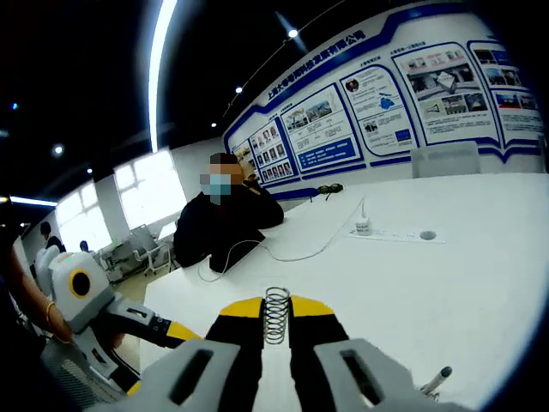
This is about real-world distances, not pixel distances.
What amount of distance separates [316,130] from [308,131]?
0.165 metres

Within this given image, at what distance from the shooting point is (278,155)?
3266 millimetres

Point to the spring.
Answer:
[274, 314]

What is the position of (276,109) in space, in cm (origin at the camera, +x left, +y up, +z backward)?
(2.0, 177.4, -276.1)

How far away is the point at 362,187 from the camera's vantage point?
917 mm

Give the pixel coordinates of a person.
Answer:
[223,222]

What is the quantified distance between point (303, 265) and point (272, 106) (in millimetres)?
3130

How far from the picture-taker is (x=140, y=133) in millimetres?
2905

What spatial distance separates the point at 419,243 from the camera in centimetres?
28.9

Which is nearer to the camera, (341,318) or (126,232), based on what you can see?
(341,318)

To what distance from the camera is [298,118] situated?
2509 mm

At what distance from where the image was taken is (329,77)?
1.795 m

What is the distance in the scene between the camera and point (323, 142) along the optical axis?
239.1cm

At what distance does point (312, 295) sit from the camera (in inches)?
11.38

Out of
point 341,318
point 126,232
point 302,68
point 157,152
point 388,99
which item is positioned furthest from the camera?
point 157,152

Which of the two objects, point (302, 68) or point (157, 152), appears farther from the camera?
point (157, 152)

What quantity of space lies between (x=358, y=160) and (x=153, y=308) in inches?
95.01

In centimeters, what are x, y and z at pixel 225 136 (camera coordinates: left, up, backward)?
(145.3, 210.1, -452.6)

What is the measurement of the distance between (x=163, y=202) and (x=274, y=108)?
3.432m
